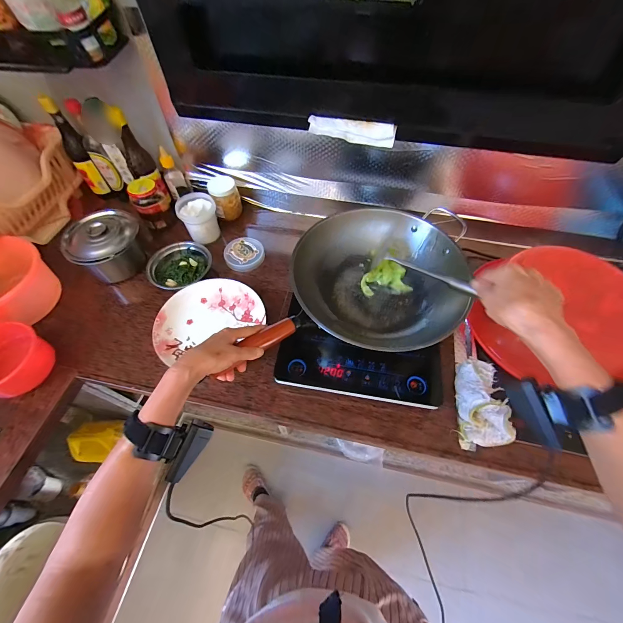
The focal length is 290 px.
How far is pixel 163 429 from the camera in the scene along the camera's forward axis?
0.327 m

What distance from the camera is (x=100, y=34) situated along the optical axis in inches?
20.75

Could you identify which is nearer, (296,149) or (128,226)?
(128,226)

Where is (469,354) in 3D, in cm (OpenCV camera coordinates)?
(33.9, 9.2, 61.8)

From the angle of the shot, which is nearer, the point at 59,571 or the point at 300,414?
the point at 59,571

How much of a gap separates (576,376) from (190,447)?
0.412 meters

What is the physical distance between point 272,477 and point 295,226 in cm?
134.2

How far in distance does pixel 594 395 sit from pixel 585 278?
1.602 feet

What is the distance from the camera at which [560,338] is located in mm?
268

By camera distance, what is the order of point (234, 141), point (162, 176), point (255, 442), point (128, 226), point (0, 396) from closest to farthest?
point (0, 396), point (128, 226), point (162, 176), point (234, 141), point (255, 442)

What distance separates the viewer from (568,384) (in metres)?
0.262

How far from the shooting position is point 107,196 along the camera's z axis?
888 mm

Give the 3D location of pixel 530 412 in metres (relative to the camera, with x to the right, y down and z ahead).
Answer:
(0.230, 0.106, 0.304)

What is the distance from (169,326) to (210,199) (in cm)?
35.1

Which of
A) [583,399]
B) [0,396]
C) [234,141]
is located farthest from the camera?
[234,141]

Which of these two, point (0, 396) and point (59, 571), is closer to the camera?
point (59, 571)

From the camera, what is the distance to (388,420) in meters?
0.548

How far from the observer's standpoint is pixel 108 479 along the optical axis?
0.964 ft

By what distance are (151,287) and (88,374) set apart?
0.241 meters

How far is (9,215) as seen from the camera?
71.8 centimetres

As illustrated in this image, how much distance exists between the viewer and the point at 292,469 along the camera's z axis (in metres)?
1.551

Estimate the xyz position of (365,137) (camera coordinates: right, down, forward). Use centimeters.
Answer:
(10.8, -34.7, 57.5)

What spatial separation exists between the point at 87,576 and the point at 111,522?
3.9 centimetres
